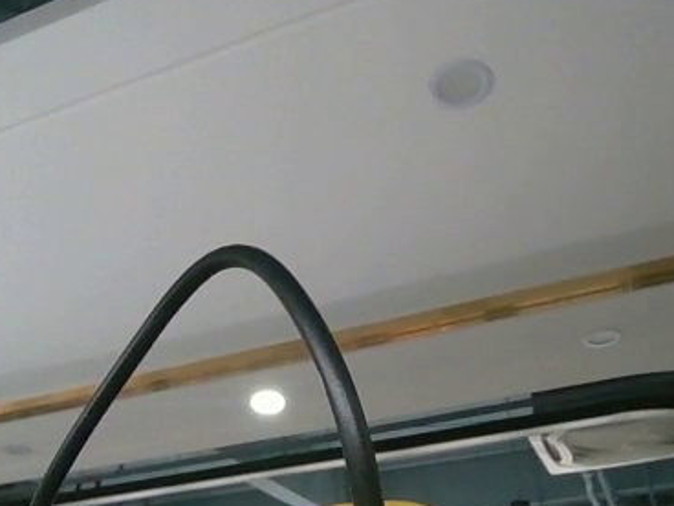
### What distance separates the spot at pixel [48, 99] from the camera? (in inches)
65.0

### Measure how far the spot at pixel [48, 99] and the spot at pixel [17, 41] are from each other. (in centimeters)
16.2

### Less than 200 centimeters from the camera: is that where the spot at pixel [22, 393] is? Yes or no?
no

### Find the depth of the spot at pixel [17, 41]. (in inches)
59.8

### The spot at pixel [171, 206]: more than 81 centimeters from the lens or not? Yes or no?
yes

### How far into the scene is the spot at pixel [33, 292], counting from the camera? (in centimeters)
230.9

